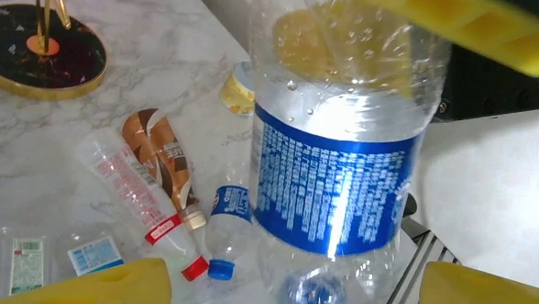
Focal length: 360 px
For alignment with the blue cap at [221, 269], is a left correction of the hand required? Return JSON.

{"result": true}

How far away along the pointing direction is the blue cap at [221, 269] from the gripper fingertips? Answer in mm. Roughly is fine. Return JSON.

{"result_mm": 244}

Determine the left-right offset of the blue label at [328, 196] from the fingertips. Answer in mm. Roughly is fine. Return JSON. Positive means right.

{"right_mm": 10}

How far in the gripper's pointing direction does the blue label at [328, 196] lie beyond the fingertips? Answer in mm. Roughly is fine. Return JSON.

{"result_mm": 23}

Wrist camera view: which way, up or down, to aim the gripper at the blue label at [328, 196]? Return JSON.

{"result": "up"}

